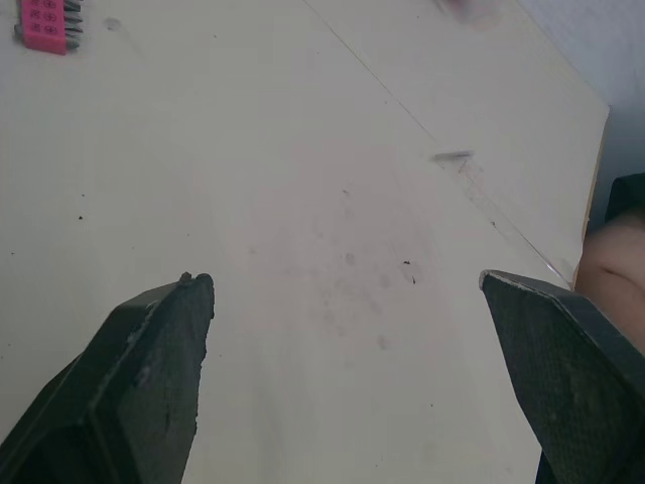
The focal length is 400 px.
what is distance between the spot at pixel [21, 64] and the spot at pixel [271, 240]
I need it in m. 0.135 m
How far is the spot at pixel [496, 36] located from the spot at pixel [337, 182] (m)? 0.362 m
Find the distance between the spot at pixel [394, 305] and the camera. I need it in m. 0.227 m
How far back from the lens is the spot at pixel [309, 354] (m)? 0.189 m
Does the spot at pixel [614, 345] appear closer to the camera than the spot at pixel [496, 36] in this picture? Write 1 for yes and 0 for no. 1
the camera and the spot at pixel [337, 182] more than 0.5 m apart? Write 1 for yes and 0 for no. 0
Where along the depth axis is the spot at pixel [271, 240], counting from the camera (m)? 0.204 m
